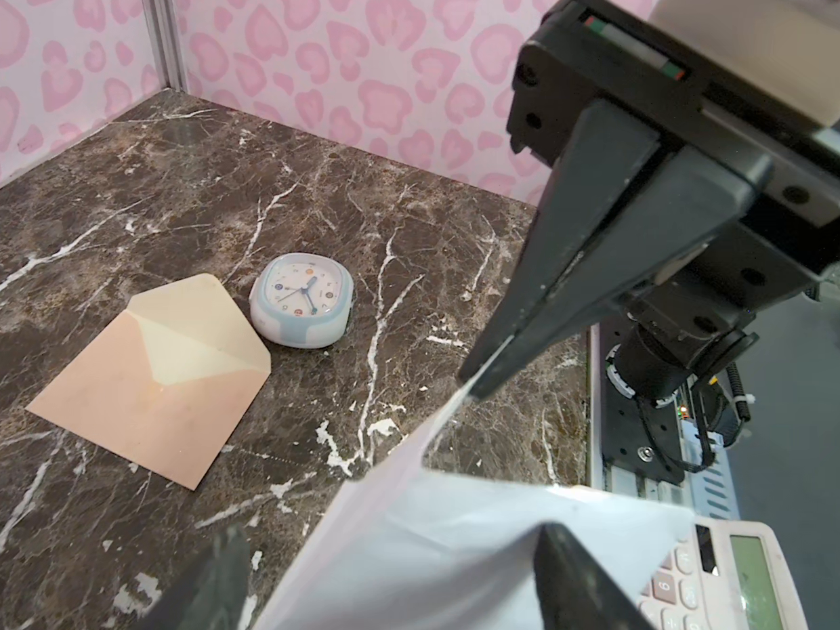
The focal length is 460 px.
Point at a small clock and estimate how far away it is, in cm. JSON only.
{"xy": [303, 301], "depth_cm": 44.6}
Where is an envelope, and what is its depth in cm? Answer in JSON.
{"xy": [150, 389], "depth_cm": 39.8}
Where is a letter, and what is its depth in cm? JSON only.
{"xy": [446, 572], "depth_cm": 9.8}
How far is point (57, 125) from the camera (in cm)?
62.6
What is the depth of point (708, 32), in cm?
11.6
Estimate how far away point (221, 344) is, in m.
0.43
